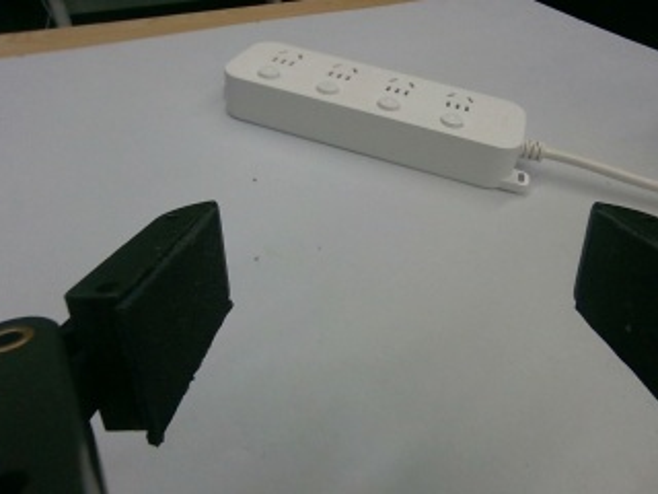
Measured from the camera, the point at (313, 38) sits behind the point at (336, 338) by 24 cm.
